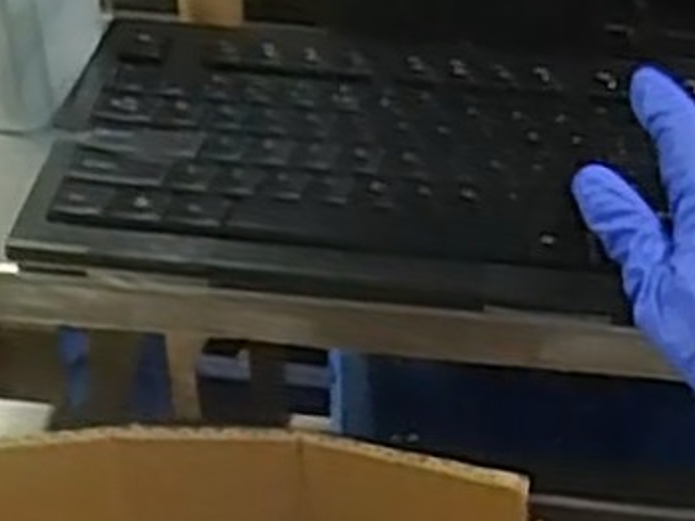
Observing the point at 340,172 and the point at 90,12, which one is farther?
the point at 90,12

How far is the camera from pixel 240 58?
608 mm

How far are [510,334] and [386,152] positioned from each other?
9.1cm

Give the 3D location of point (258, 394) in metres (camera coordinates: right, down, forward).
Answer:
(-0.117, 0.177, 1.826)

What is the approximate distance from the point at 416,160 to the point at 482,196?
0.034 metres

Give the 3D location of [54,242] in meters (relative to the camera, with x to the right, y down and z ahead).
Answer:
(-0.113, -0.007, 0.539)

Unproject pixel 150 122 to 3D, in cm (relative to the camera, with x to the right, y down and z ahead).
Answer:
(-8.2, -5.8, 58.0)

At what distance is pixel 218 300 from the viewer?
0.545m

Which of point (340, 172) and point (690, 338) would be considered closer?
point (690, 338)

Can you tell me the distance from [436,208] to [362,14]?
0.468 ft

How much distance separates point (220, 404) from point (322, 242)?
4.485 ft

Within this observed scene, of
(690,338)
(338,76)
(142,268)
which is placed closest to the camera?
(690,338)

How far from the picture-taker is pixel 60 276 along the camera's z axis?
0.552 m

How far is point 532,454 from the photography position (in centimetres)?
109.5

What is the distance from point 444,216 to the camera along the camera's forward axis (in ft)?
1.760

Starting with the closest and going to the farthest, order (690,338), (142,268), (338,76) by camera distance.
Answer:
1. (690,338)
2. (142,268)
3. (338,76)

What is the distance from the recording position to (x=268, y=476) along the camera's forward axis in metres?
0.459

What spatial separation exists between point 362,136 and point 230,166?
5.6 centimetres

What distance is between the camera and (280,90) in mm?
590

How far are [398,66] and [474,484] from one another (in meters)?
0.228

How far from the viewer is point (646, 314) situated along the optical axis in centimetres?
46.0

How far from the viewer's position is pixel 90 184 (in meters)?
0.561
